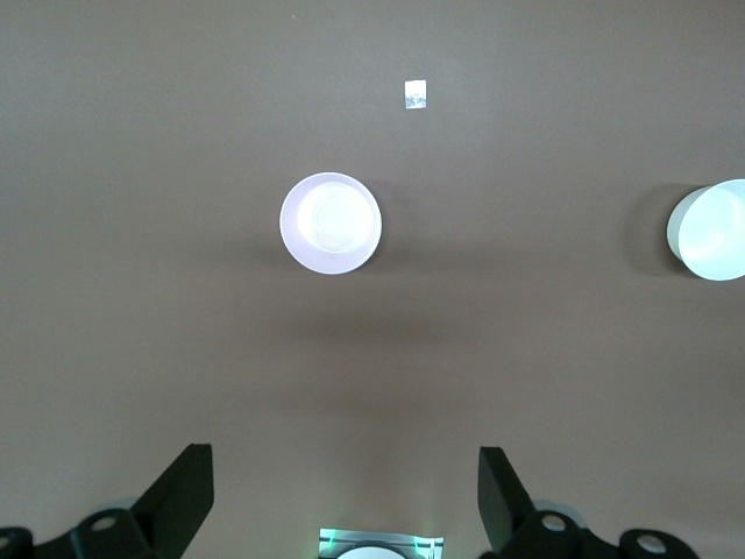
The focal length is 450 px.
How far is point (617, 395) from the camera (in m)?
0.62
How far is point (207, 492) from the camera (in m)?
0.15
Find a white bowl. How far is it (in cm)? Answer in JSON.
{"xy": [710, 230], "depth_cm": 55.1}
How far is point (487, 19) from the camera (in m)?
0.50
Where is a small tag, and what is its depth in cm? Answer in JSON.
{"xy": [416, 96], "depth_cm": 52.6}
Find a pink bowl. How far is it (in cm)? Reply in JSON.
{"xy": [331, 223], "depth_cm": 56.4}
